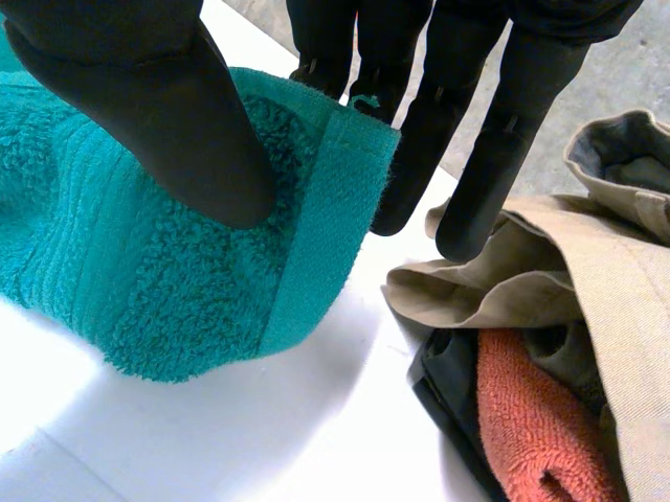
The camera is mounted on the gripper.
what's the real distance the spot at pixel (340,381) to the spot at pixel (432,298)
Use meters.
Roughly 0.098 meters in a straight line.
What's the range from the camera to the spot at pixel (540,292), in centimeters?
That's 19.9 centimeters.
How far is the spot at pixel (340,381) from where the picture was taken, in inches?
Roughly 8.7 inches from the viewpoint.
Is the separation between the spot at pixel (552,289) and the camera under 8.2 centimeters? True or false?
False
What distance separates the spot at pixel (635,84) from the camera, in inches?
Approximately 18.7 inches.
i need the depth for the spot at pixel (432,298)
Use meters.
It's roughly 0.285 meters from the lens.
